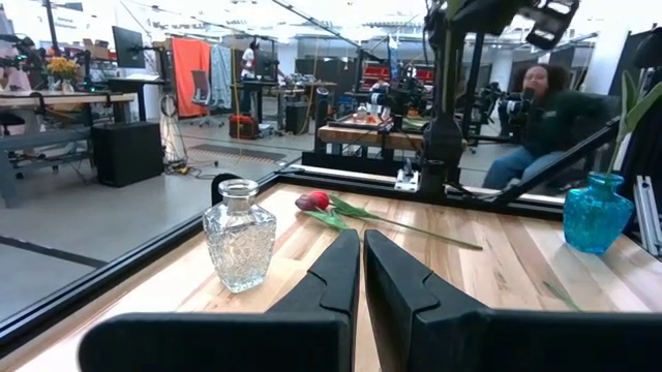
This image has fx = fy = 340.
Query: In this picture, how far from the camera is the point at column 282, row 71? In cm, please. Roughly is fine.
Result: About 488 centimetres.
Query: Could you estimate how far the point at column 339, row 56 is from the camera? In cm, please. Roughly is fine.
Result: About 460 centimetres.
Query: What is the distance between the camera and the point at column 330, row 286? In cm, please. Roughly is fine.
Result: About 7 centimetres.
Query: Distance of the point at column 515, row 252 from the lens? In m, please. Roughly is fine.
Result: About 0.54 metres.
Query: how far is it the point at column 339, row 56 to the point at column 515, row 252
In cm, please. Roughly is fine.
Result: About 449 centimetres.
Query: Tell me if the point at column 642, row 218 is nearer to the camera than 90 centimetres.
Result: Yep.
